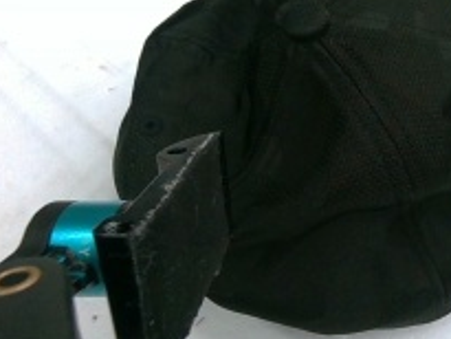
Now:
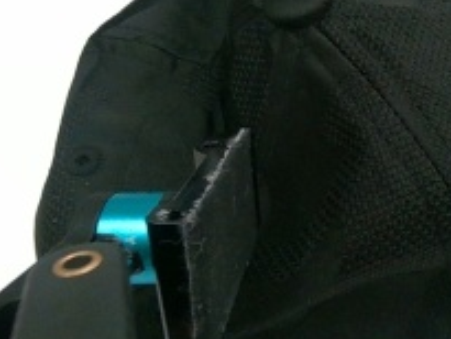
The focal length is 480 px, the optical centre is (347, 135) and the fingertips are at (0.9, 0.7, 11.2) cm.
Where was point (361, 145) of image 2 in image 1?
[343, 121]
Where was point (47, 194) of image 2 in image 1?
[125, 149]
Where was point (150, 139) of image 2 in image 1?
[196, 113]
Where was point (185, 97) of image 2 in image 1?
[220, 84]
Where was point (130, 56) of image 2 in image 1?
[181, 52]
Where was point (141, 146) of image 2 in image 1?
[190, 117]
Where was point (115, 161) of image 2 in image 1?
[172, 127]
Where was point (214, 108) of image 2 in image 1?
[242, 93]
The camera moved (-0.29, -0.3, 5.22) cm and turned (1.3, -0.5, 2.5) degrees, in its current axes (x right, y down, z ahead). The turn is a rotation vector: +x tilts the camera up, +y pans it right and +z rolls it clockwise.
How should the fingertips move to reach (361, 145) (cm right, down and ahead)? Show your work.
Match in image 1: (343, 121)
Lens distortion: small
Corrected for the turn = (343, 121) rotated by (-1.3, 0.5, -2.5) degrees = (347, 132)
Parallax in x = 347 − 361 = -14 px
Pixels from centre = 347 − 347 = 0 px
Depth = (focal length × move right − pixels from centre × move ahead) ÷ parallax = (480 × (-0.29) − 0 × 5.22) ÷ (-14) = (-139.2 − 0) ÷ (-14) = -139.2 ÷ (-14) = 9.9 cm
Right of the camera = (x − centre x) × depth ÷ focal length = (361 − 347) × 9.9 ÷ 480 = 0.3 cm
Down from the camera = (y − centre y) × depth ÷ focal length = (145 − 135) × 9.9 ÷ 480 = 0.2 cm
From the fingertips = (right, down, depth) − fingertips = (0.3, 0.2, 9.9) − (0.9, 0.7, 11.2) = (-0.6, -0.5, -1.3) cm
Would closing now pinch that exact spot? yes
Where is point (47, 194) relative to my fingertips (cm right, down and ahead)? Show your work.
Match in image 1: (125, 149)
Lens distortion: small
Corrected for the turn = (125, 149) rotated by (-1.3, 0.5, -2.5) degrees = (131, 169)
Parallax in x = 131 − 47 = 84 px
Pixels from centre = 131 − 347 = -216 px
Depth = (focal length × move right − pixels from centre × move ahead) ÷ parallax = (480 × (-0.29) − (-216) × 5.22) ÷ 84 = (-139.2 − (-1127.52)) ÷ 84 = 988.32 ÷ 84 = 11.8 cm
Right of the camera = (x − centre x) × depth ÷ focal length = (47 − 347) × 11.8 ÷ 480 = -7.4 cm
Down from the camera = (y − centre y) × depth ÷ focal length = (194 − 135) × 11.8 ÷ 480 = 1.5 cm
From the fingertips = (right, down, depth) − fingertips = (-7.4, 1.5, 11.8) − (0.9, 0.7, 11.2) = (-8.3, 0.8, 0.6) cm
Would closing now pinch that exact spot? no
